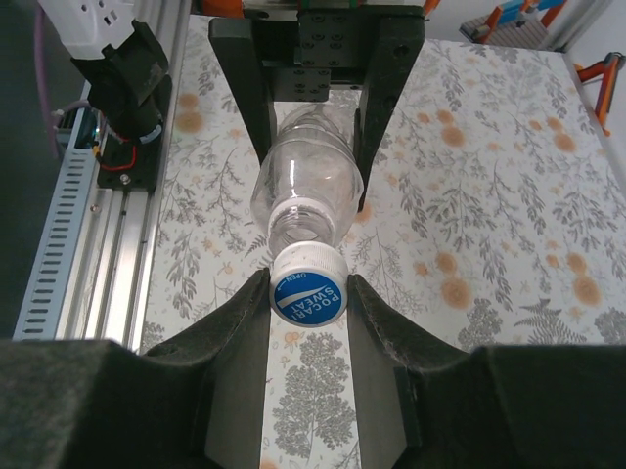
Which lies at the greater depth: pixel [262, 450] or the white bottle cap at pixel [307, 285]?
Pixel [262, 450].
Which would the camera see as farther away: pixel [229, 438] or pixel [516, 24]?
Pixel [516, 24].
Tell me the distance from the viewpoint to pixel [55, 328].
41.2 cm.
